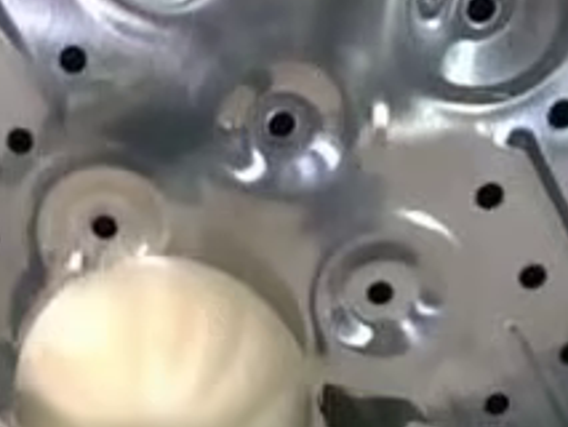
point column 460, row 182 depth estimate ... 8.8 inches.
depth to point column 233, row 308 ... 8.2 inches.
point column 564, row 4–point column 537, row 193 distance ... 1.8 inches.
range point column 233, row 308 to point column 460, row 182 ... 2.5 inches.
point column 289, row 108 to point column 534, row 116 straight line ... 2.3 inches.
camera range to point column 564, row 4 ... 8.3 inches.
